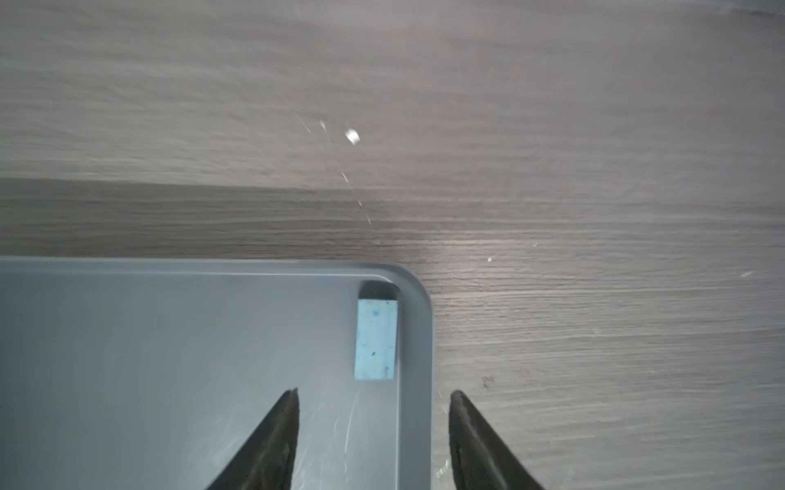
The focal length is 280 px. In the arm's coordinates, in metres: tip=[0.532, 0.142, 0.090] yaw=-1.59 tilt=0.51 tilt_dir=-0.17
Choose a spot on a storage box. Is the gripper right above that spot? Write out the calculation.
Storage box: at (416, 339)
Going straight down, the gripper lands at: (373, 345)
Error right in the image ≈ 0.027 m
Error up in the image ≈ 0.000 m
Image right, in the arm's axes = (cos(yaw), sin(yaw)) = (cos(-1.59), sin(-1.59)) = (-0.019, -1.000)
Image up, in the arm's axes = (-sin(yaw), cos(yaw)) = (1.000, -0.019)
Move = error right × image right + error up × image up = 0.027 × (-0.019, -1.000) + 0.000 × (1.000, -0.019) = (-0.001, -0.027) m
New position = tip + move = (0.532, 0.142) + (-0.001, -0.027) = (0.531, 0.115) m
Length of the move = √((-0.001)² + (-0.027)²) = 0.027 m
Lined up (within 0.02 m)? 0.027 ≥ 0.02, so no
